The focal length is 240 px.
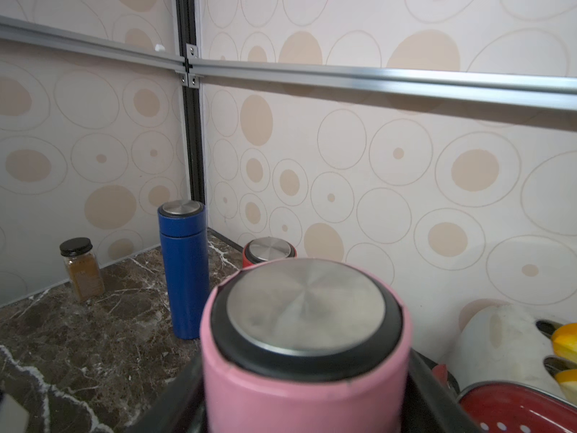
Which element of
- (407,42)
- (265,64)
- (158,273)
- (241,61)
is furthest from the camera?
(158,273)

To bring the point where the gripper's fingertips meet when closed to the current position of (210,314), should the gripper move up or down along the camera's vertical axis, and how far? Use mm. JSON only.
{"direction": "up", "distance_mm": 23}

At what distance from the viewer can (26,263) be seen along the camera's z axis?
53.4cm

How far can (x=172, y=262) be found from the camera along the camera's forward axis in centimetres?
37.2

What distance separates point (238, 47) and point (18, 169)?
0.47m

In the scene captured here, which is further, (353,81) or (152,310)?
(152,310)

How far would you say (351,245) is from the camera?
1.667 ft

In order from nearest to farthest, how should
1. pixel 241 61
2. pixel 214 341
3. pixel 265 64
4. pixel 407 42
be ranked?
1. pixel 214 341
2. pixel 407 42
3. pixel 265 64
4. pixel 241 61

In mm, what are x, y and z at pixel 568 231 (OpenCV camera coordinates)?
(372, 19, 296)

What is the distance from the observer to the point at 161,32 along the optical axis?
58.1 centimetres

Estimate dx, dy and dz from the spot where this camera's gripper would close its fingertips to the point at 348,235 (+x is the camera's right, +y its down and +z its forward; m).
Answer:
(0.121, -0.012, 0.411)

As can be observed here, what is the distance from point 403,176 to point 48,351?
625 millimetres

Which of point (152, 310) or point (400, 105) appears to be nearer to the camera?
point (400, 105)

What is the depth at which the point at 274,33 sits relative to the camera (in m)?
0.48

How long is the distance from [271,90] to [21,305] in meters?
0.60

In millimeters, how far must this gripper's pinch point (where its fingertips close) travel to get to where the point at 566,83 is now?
381

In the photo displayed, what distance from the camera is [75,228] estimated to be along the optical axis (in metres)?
0.58

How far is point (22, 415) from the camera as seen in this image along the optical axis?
328mm

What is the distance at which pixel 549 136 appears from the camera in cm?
28.3

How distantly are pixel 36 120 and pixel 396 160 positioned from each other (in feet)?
2.16

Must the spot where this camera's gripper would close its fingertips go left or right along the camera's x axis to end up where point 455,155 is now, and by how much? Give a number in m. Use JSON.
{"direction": "right", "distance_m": 0.248}

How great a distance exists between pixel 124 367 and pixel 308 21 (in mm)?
614

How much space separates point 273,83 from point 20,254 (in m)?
0.60

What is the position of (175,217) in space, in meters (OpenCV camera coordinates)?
(-0.154, 0.001, 0.346)

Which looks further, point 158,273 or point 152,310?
point 158,273

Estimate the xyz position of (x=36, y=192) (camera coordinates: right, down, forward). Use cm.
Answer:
(-49.1, -4.3, 51.0)

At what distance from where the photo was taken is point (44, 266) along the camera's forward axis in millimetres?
557
